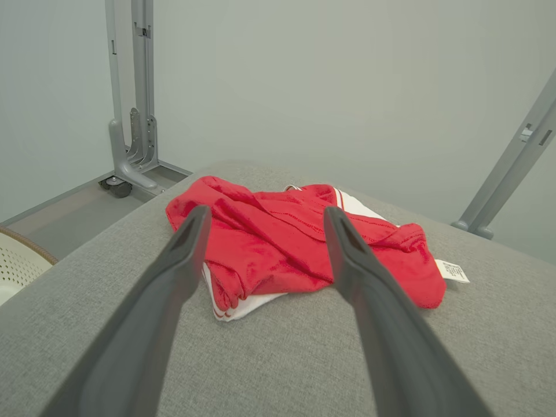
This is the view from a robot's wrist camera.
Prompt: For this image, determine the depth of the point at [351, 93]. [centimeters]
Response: 69.5 centimeters

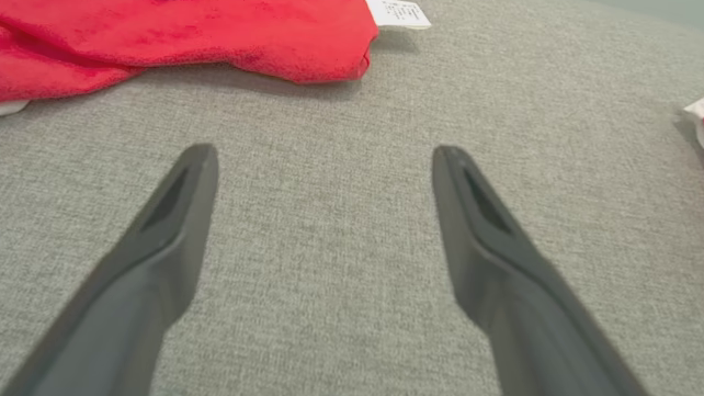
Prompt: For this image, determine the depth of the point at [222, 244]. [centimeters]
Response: 18.4 centimeters

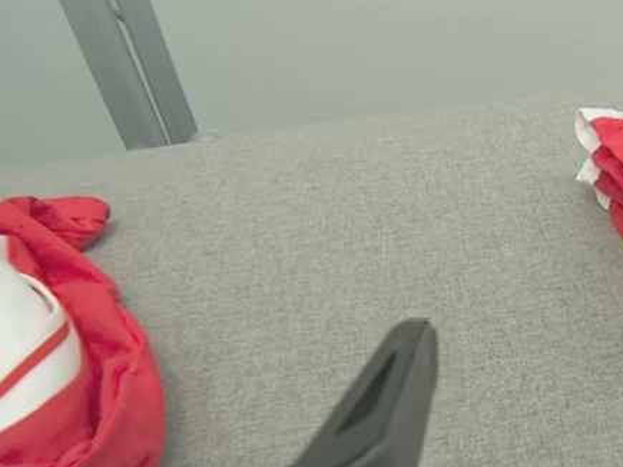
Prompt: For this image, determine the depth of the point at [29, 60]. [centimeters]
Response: 78.4 centimeters

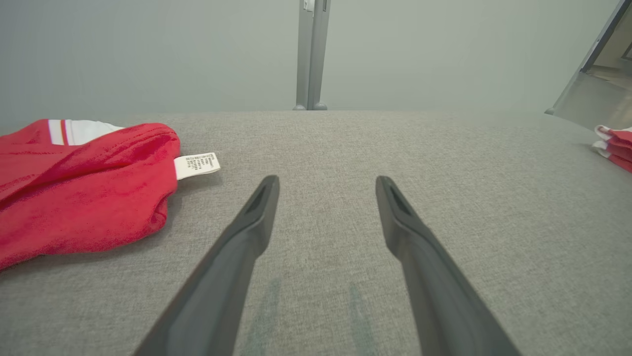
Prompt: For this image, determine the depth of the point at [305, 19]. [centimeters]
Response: 55.4 centimeters

